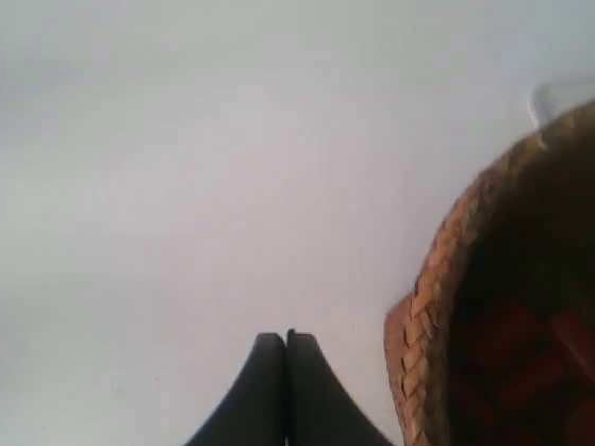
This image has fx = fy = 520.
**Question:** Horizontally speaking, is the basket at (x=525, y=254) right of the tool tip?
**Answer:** Yes.

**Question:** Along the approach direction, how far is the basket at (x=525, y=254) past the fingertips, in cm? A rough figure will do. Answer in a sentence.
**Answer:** Ignoring sideways offset, the basket at (x=525, y=254) is ahead of the fingertips along the gripper's pointing direction by 26cm.

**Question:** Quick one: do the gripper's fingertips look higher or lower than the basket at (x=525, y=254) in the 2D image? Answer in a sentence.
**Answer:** The gripper's fingertips are lower in the 2D image.

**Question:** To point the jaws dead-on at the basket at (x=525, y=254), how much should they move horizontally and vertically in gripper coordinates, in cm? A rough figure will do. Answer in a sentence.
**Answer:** To center the basket at (x=525, y=254) on the tool axis, the gripper moves 18cm to the right and 8cm down.

